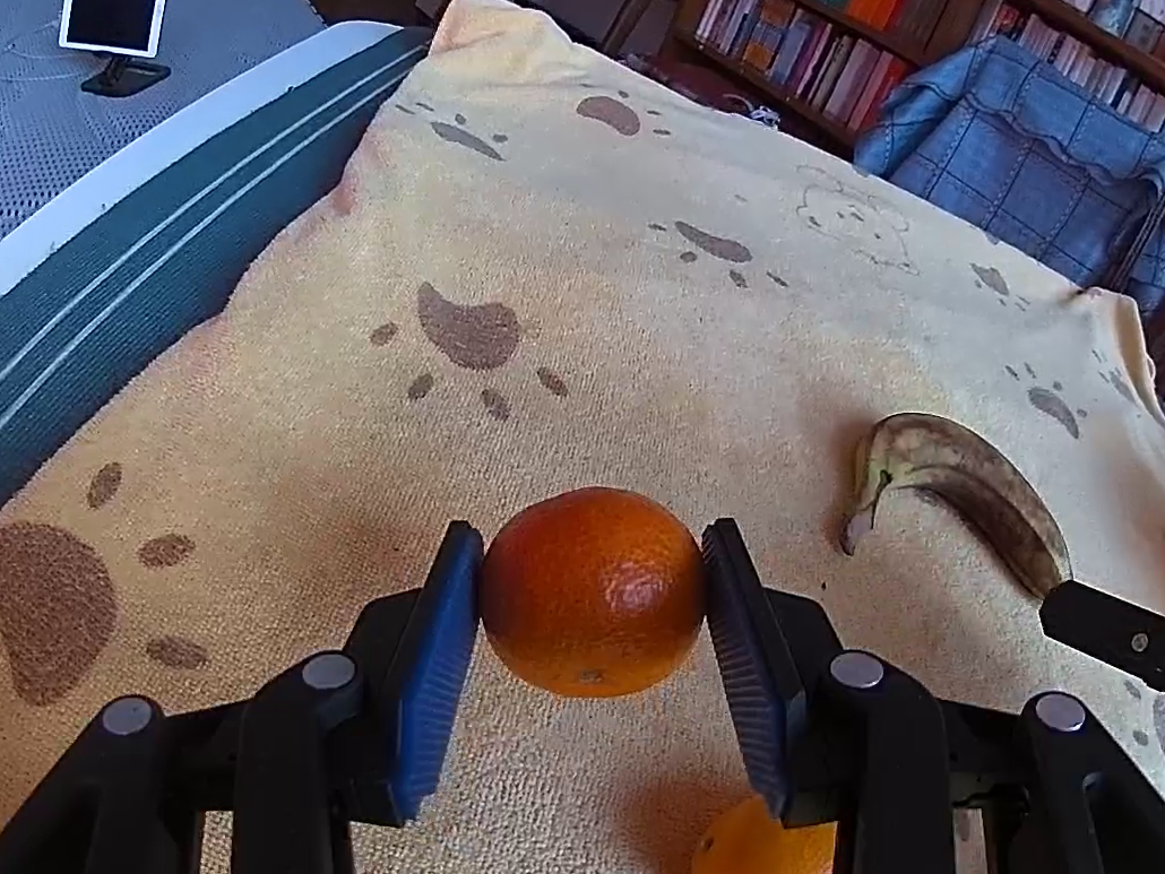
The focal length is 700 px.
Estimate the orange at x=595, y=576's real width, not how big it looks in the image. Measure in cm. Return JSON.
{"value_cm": 3.5}
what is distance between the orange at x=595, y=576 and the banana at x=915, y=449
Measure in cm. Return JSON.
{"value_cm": 20.1}
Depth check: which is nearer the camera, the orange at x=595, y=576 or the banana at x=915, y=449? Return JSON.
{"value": "orange"}
